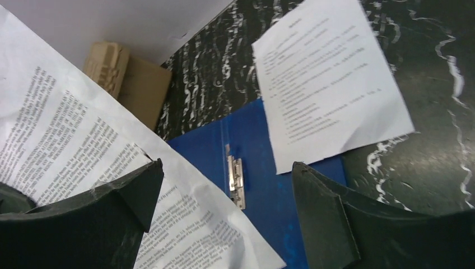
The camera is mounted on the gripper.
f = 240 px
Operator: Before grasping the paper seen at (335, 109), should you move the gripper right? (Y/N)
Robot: Y
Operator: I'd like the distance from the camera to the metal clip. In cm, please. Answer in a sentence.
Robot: In this image, the depth of the metal clip is roughly 50.1 cm.
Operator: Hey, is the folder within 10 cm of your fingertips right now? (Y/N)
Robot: N
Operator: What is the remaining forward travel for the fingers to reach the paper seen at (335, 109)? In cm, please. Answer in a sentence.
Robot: The gripper's remaining advance to be level with the paper seen at (335, 109) is 18.0 cm.
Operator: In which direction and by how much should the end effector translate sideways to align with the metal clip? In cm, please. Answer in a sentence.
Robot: Lining my fingers up with the metal clip takes a sideways move of 0.4 cm to the right.
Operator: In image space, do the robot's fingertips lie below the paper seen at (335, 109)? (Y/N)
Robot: Y.
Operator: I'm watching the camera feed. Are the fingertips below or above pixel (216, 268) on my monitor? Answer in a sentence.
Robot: In the picture, the fingertips are above pixel (216, 268).
